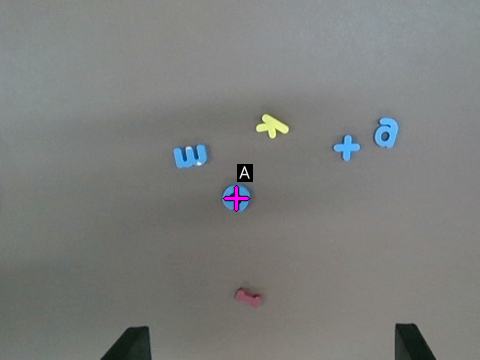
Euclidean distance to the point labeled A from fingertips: 346 mm
